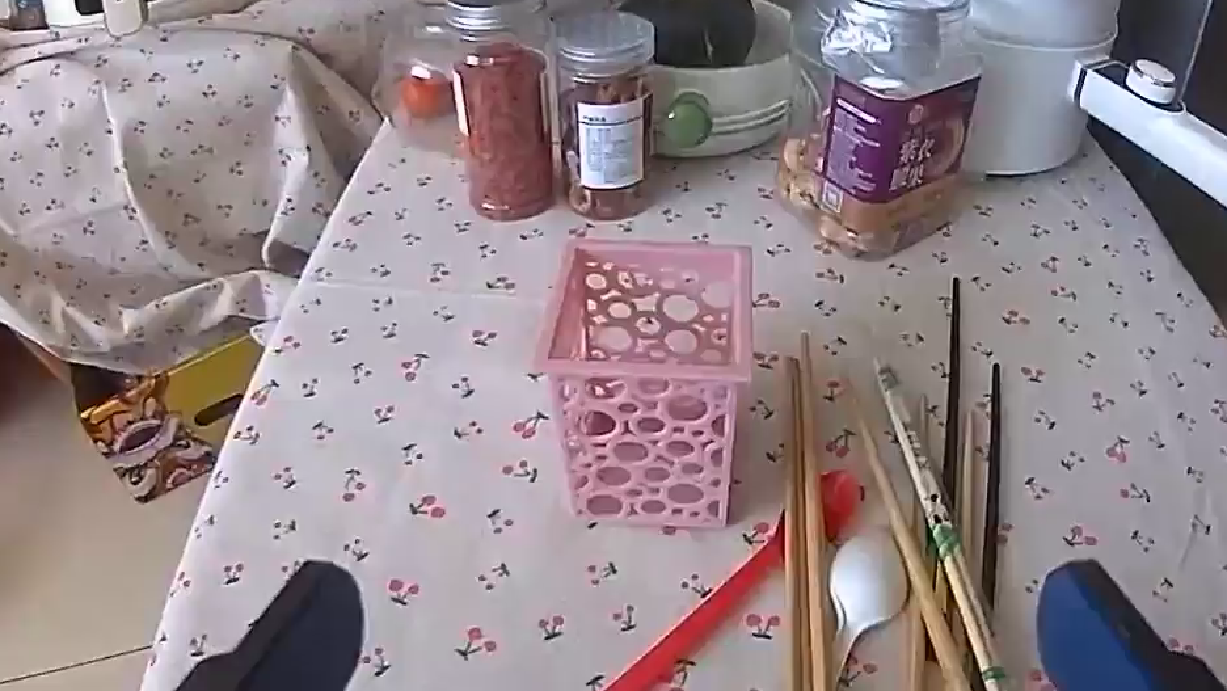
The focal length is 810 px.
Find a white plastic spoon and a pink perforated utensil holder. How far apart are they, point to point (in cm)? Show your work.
White plastic spoon: at (865, 580), depth ~ 30.8 cm
Pink perforated utensil holder: at (648, 331), depth ~ 35.1 cm
Offset across the image ~ 13.4 cm
Depth offset = 35.1 - 30.8 = 4.3 cm
Total distance = sqrt(offset across the image**2 + depth offset**2) = sqrt(13.4**2 + 4.3**2) = 14.1 cm
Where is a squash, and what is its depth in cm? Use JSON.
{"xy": [705, 22], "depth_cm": 50.8}
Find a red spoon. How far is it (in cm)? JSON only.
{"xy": [837, 491], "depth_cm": 34.7}
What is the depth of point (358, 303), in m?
0.43
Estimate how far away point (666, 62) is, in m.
0.51
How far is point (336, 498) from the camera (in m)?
0.34
